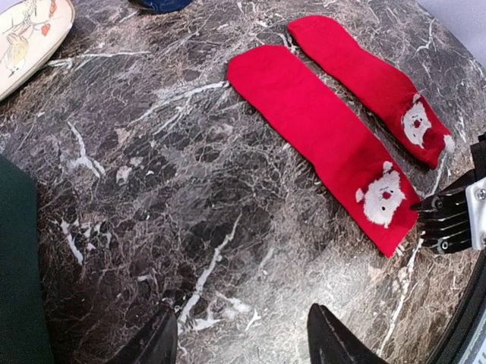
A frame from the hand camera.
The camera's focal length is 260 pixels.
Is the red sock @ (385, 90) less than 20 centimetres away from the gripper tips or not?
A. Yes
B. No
B
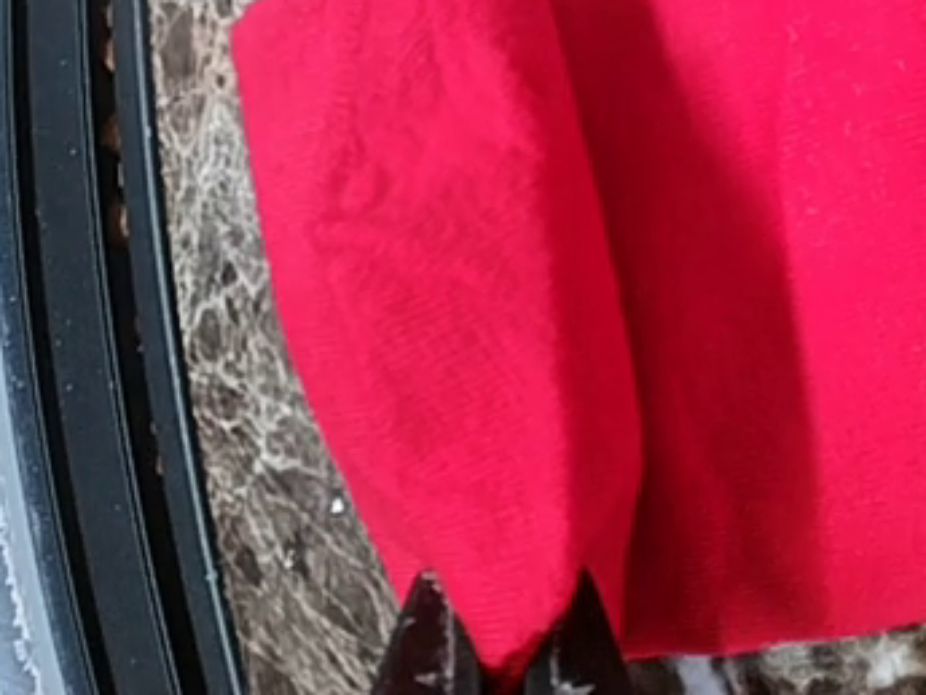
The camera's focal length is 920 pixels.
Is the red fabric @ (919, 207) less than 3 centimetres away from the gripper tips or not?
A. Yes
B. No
B
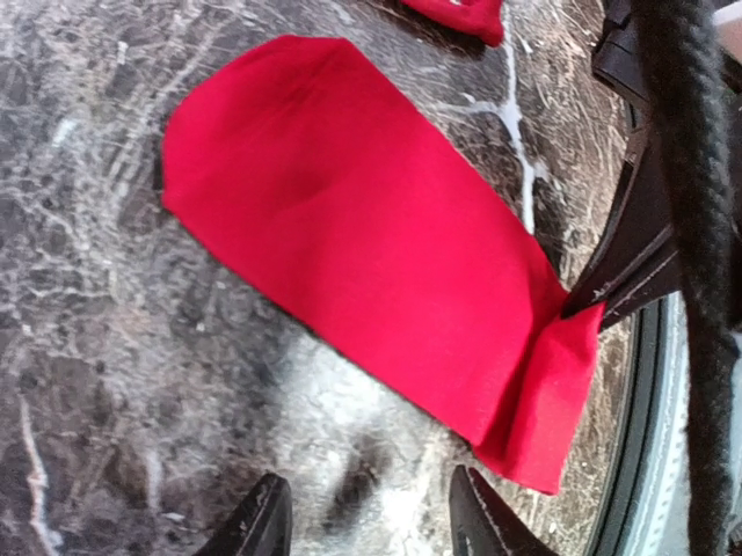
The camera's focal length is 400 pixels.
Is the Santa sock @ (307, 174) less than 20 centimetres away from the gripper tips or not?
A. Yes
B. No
A
